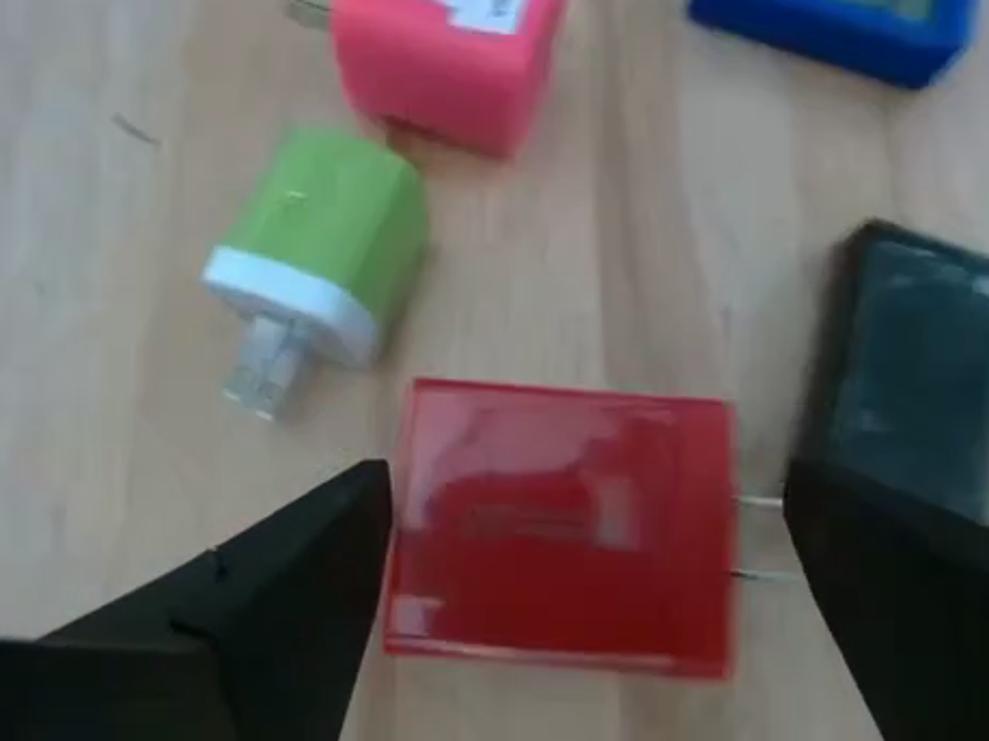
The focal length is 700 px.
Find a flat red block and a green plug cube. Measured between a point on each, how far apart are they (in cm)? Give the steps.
Flat red block: pixel (563, 528), depth ~ 11.6 cm
Green plug cube: pixel (317, 240), depth ~ 12.3 cm
Gap in the image plane ~ 6.5 cm
Depth gap = 12.3 - 11.6 = 0.7 cm
Straight-line distance = sqrt(gap in the image plane**2 + depth gap**2) = sqrt(6.5**2 + 0.7**2) = 6.5 cm
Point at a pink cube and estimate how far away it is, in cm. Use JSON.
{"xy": [451, 44], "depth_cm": 12.9}
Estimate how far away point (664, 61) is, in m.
0.17
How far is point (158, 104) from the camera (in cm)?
16.0
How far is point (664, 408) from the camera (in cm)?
12.2
